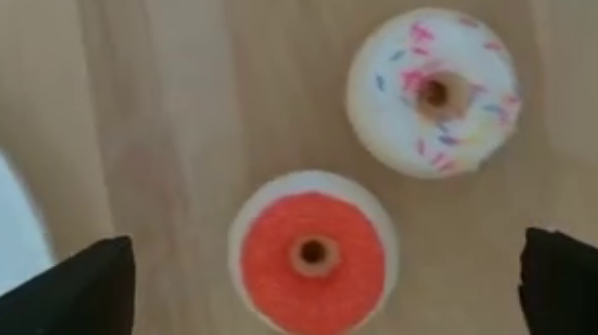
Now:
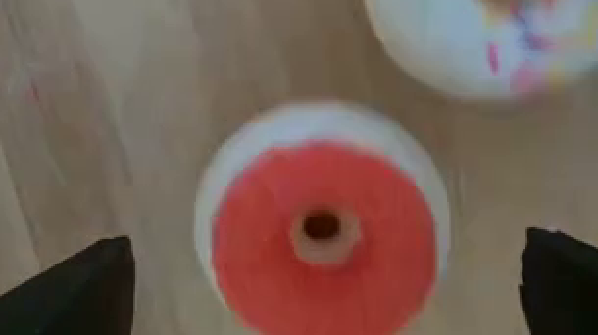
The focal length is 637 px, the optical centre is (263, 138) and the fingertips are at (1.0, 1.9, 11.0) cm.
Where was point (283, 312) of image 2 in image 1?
[284, 306]
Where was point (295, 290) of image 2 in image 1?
[293, 292]
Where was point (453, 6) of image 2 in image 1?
[398, 115]
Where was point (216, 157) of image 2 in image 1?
[246, 204]
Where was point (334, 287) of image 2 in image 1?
[319, 291]
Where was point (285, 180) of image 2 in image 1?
[290, 216]
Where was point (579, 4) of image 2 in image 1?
[476, 119]
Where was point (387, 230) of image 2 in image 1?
[355, 254]
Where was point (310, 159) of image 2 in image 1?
[307, 203]
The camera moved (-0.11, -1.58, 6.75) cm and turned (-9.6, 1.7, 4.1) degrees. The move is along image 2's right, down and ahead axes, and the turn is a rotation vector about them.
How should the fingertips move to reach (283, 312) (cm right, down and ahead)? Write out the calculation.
Same point in image 1: (284, 306)
Lens distortion: small
With the camera's turn undone = (284, 306) rotated by (9.6, -1.7, -4.1) degrees = (273, 194)
Shift in y = 194 − 312 = -118 px
Pixels from centre = 194 − 138 = 56 px
Depth = (focal length × move down − pixels from centre × move ahead) / shift = (637 × (-1.58) − 56 × 6.75) / (-118) = (-1006.46 − 378) / (-118) = -1384.46 / (-118) = 11.7 cm
Right of the camera = (x − centre x) × depth / focal length = (283 − 263) × 11.7 / 637 = 0.4 cm
Down from the camera = (y − centre y) × depth / focal length = (312 − 138) × 11.7 / 637 = 3.2 cm
Offset = (right, down, depth) − fingertips = (0.4, 3.2, 11.7) − (1.0, 1.9, 11.0) = (-0.6, 1.3, 0.7) cm
Between the fingers? maybe
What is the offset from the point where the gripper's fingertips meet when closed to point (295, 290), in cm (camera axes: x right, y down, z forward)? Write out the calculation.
Same point in image 1: (293, 292)
Lens distortion: small
With the camera's turn undone = (293, 292) rotated by (9.6, -1.7, -4.1) degrees = (280, 181)
Shift in y = 181 − 290 = -109 px
Pixels from centre = 181 − 138 = 43 px
Depth = (focal length × move down − pixels from centre × move ahead) / shift = (637 × (-1.58) − 43 × 6.75) / (-109) = (-1006.46 − 290.25) / (-109) = -1296.71 / (-109) = 11.9 cm
Right of the camera = (x − centre x) × depth / focal length = (295 − 263) × 11.9 / 637 = 0.6 cm
Down from the camera = (y − centre y) × depth / focal length = (290 − 138) × 11.9 / 637 = 2.8 cm
Offset = (right, down, depth) − fingertips = (0.6, 2.8, 11.9) − (1.0, 1.9, 11.0) = (-0.4, 0.9, 0.9) cm
Between the fingers? maybe
